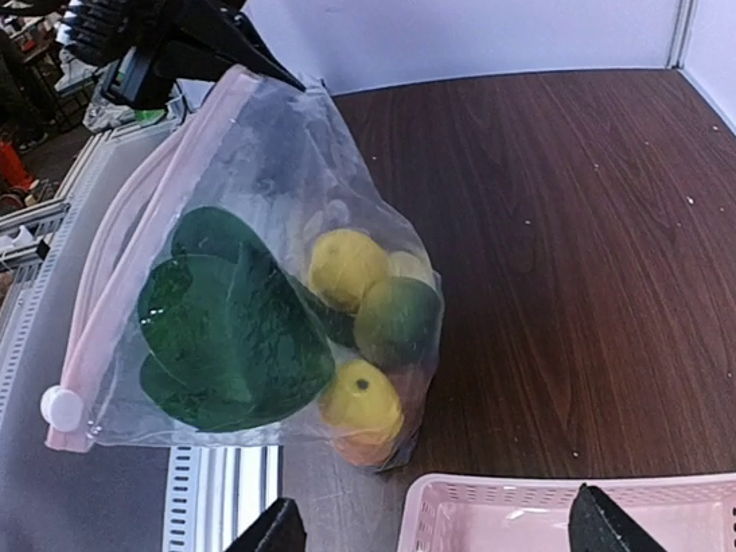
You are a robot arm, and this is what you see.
**Question:** sideways offset the pink perforated basket seen at <478, 537> vs gripper
[cm]
**Answer:** 3.6 right

**Question:** What is the projected distance from the fingertips to the pink perforated basket seen at <478, 537> along the approach direction? [cm] Leave out the unit.
**Answer:** 16.0

